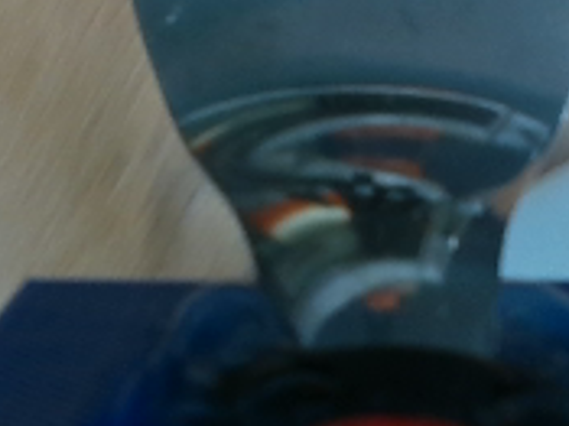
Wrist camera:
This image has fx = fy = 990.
Operator: How far is point (95, 8) from where the picture was taken? (in cm) Reply in plain English.
Robot: 27.3cm, roughly.
Operator: So how far away from us is point (50, 112) in this picture? (in cm) Reply in plain English.
Robot: The depth is 27.0cm.
Operator: Point (356, 125) is how far from the camera? (in cm) Reply in plain English.
Robot: Looks like 9.4cm.
Operator: From where the camera stands, is point (53, 274) or point (369, 79) closer? Reply in plain English.
Robot: Point (369, 79).
Operator: What's the camera's distance to point (287, 40)? (in cm) Reply in plain English.
Robot: Looks like 9.4cm.
Operator: How far is point (326, 95) from me, looking through this camera? (in cm) Reply in plain English.
Robot: 9.4cm, roughly.
